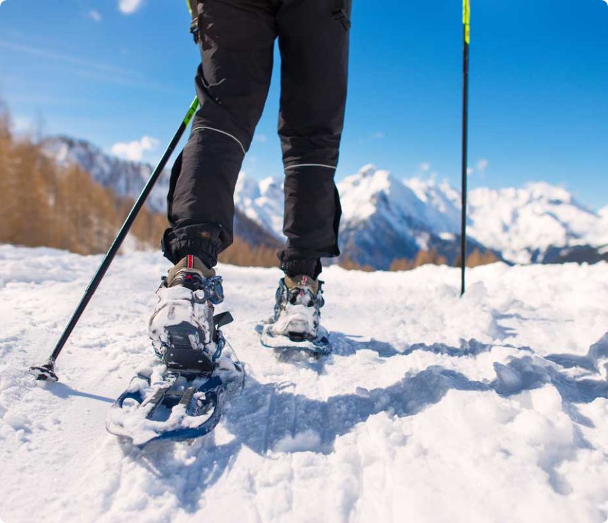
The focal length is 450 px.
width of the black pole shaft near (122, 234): 0.5 in
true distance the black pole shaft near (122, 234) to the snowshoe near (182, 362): 13.2 in
